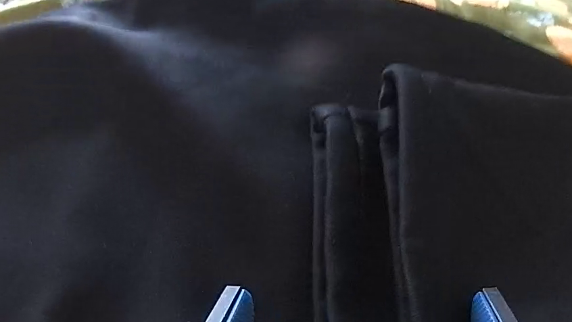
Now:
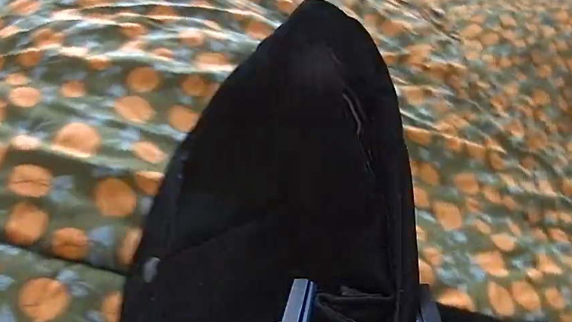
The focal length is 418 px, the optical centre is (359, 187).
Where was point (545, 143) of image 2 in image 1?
out of view
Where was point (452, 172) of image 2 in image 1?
out of view
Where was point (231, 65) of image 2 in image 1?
out of view
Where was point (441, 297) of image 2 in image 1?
out of view
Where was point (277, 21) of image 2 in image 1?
out of view
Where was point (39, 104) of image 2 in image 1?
out of view
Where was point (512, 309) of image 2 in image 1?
out of view
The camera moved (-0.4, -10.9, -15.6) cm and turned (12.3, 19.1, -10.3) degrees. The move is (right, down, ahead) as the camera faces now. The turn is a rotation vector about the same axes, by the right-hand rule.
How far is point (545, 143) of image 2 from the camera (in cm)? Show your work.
In image 1: out of view, so can't triangulate
Depth by eye ≈ 90.7 cm
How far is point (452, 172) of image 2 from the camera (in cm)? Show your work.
In image 1: out of view, so can't triangulate
Depth by eye ≈ 62.5 cm
